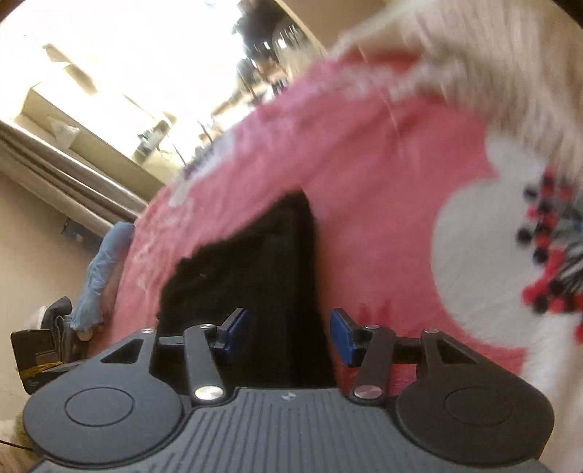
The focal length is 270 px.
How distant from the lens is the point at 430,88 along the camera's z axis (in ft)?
0.616

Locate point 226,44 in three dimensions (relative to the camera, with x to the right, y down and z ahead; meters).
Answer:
(-0.603, -1.888, 1.885)

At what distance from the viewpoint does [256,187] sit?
289 millimetres

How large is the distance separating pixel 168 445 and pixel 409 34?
32.2 cm

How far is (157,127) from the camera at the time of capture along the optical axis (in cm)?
154.0

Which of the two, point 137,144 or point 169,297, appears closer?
point 169,297

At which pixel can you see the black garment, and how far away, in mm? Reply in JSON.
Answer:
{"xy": [255, 255], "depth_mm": 222}

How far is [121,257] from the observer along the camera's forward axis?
1.740 ft

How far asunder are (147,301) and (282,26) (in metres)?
1.542

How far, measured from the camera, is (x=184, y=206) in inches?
16.41

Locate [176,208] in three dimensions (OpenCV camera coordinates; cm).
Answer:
(-20.1, -7.5, 43.6)

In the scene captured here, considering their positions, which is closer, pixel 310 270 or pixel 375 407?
pixel 375 407

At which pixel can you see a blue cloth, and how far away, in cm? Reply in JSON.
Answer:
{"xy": [102, 269], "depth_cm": 48.8}

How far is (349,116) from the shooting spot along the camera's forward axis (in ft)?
0.808

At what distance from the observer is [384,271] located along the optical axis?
0.530 feet

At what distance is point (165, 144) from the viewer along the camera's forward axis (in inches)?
70.23

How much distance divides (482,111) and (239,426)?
236 mm

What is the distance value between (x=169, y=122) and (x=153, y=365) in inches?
75.27

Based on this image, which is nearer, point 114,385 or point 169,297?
point 114,385

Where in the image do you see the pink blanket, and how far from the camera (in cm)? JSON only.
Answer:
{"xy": [364, 164], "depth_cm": 21.0}
